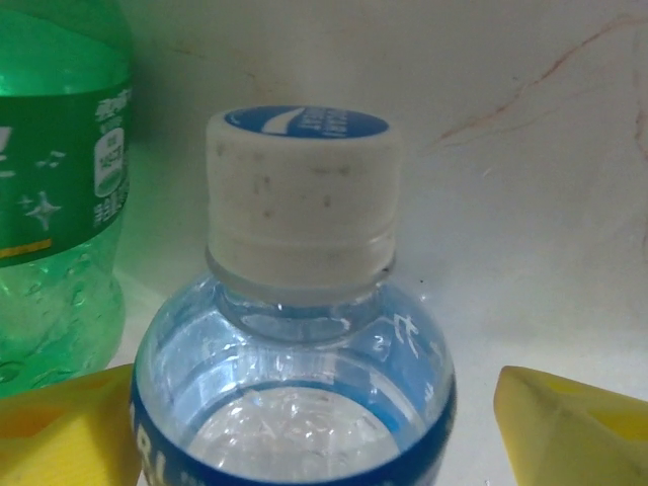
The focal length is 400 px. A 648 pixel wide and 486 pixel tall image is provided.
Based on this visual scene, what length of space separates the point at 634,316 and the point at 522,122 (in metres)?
0.054

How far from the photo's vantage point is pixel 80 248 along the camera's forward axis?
0.263 ft

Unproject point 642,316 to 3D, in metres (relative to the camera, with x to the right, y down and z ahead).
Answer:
(0.074, 0.017, 0.091)

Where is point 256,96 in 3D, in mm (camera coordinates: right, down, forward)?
(-15, -34, 91)

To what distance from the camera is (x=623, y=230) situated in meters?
0.083

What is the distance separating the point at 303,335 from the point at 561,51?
0.074 m

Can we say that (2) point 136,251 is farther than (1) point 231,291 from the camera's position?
Yes

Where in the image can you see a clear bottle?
[295, 335]

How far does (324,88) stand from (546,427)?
81 millimetres

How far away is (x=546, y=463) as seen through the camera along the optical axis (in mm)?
75

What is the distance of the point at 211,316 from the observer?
0.087 m

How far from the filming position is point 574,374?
102 mm

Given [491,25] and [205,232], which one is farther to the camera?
[205,232]

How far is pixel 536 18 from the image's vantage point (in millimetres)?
71

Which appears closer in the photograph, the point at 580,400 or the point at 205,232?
the point at 580,400

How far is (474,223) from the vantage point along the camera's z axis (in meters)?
0.091

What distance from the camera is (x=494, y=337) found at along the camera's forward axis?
4.08 inches

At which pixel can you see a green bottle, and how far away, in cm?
(51, 203), 6.9 cm

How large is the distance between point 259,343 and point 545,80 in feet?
0.251
